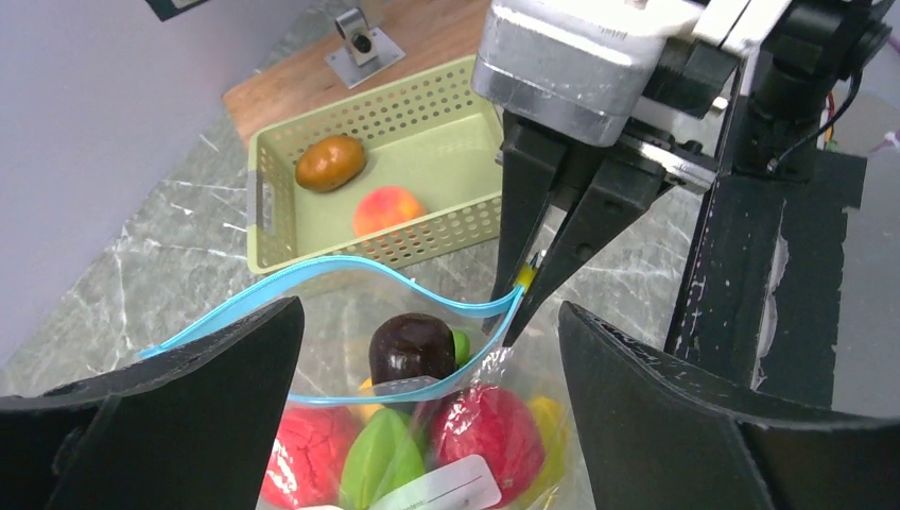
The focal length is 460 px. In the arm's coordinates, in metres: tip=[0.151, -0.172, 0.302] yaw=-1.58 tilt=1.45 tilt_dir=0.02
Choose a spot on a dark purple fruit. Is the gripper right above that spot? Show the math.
Dark purple fruit: at (411, 347)
Going straight down, the gripper lands at: (493, 418)
Error right in the image ≈ -0.042 m
Error up in the image ≈ 0.034 m
Image right, in the arm's axes = (cos(yaw), sin(yaw)) = (cos(-1.58), sin(-1.58)) = (-0.009, -1.000)
Image up, in the arm's axes = (-sin(yaw), cos(yaw)) = (1.000, -0.009)
Move = error right × image right + error up × image up = -0.042 × (-0.009, -1.000) + 0.034 × (1.000, -0.009) = (0.034, 0.042) m
New position = tip + move = (0.151, -0.172) + (0.034, 0.042) = (0.185, -0.130) m
Length of the move = √(0.034² + 0.042²) = 0.054 m
Lined up (within 0.02 m)? 0.054 ≥ 0.02, so no
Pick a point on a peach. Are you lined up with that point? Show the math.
Peach: at (388, 206)
Going straight down, the gripper lands at: (493, 418)
Error right in the image ≈ -0.106 m
Error up in the image ≈ 0.225 m
Image right, in the arm's axes = (cos(yaw), sin(yaw)) = (cos(-1.58), sin(-1.58)) = (-0.009, -1.000)
Image up, in the arm's axes = (-sin(yaw), cos(yaw)) = (1.000, -0.009)
Move = error right × image right + error up × image up = -0.106 × (-0.009, -1.000) + 0.225 × (1.000, -0.009) = (0.226, 0.104) m
New position = tip + move = (0.151, -0.172) + (0.226, 0.104) = (0.377, -0.068) m
Length of the move = √(0.226² + 0.104²) = 0.249 m
Lined up (within 0.02 m)? 0.249 ≥ 0.02, so no
